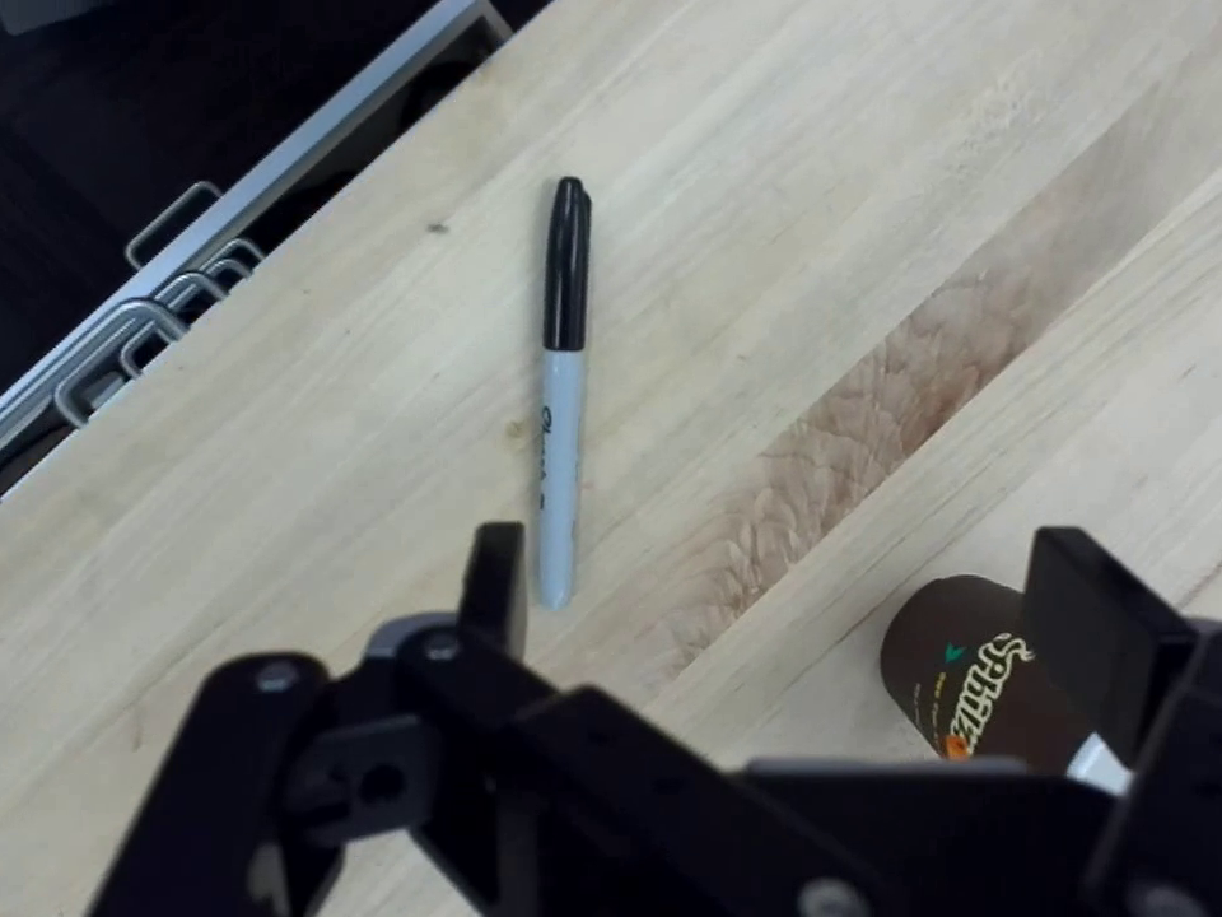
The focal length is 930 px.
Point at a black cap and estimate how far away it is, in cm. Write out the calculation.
Location: (573, 205)
Edge pixels: (563, 349), (571, 177)
Size in the image = √((571 - 563)² + (349 - 177)²) = 172 px
Real size ≈ 5.0 cm
Distance from the camera = focal length · real size / size in the image = 930 · 5.0 / 172 = 27.0 cm
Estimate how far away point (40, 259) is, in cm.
100.7
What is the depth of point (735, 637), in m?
0.337
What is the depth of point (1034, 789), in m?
0.094
